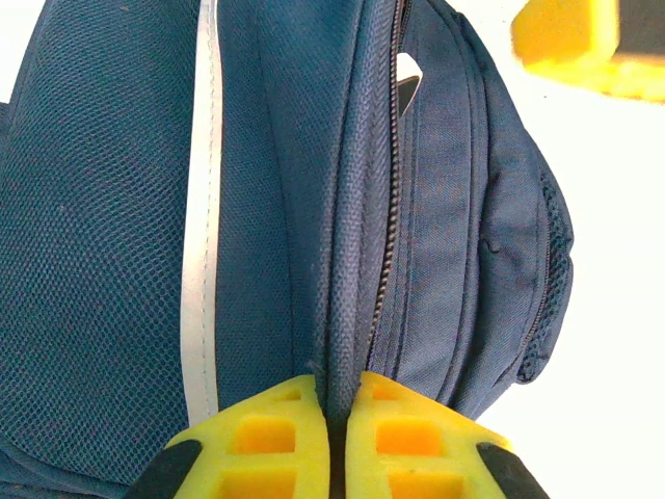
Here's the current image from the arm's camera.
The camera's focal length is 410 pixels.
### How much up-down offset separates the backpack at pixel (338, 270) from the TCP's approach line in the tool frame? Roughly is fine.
In the tool frame, the up-or-down offset from the tool line to the backpack is 38mm up.

